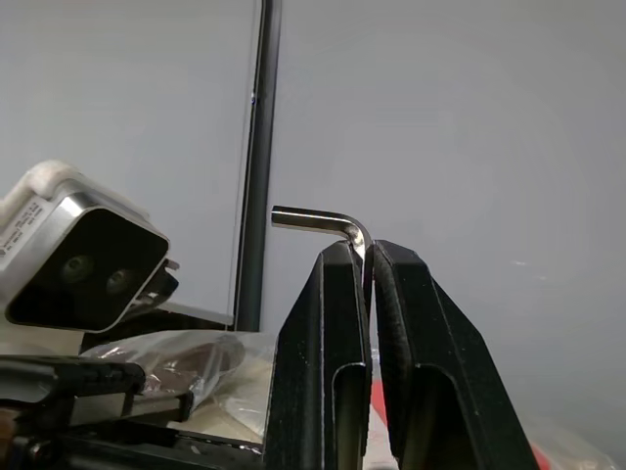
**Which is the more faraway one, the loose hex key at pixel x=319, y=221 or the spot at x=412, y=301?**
the loose hex key at pixel x=319, y=221

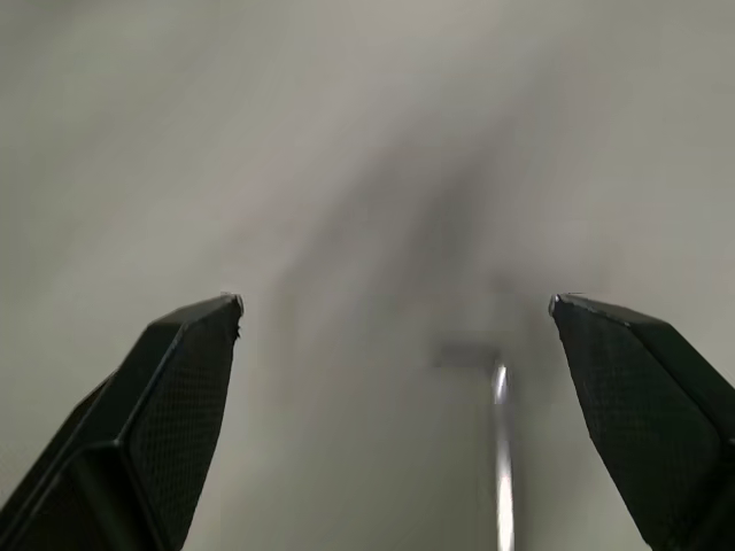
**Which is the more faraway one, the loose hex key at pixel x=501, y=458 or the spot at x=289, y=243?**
the spot at x=289, y=243

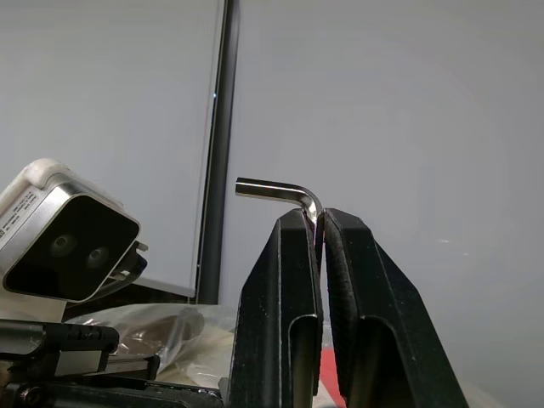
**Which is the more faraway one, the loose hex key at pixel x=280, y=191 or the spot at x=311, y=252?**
the loose hex key at pixel x=280, y=191

